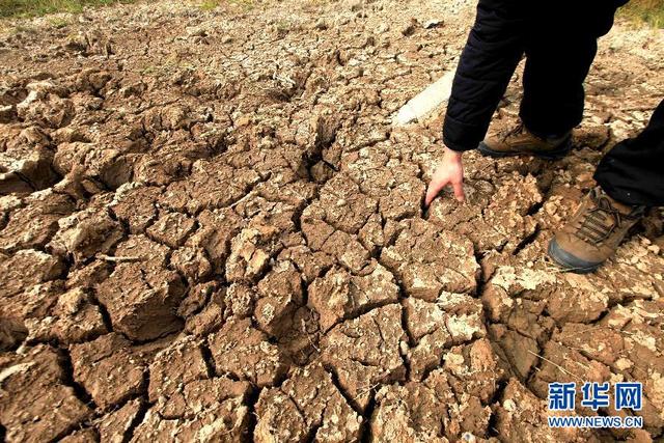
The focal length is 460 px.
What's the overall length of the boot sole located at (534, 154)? 0.28 m
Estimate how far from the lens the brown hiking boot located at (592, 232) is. 1.16 m
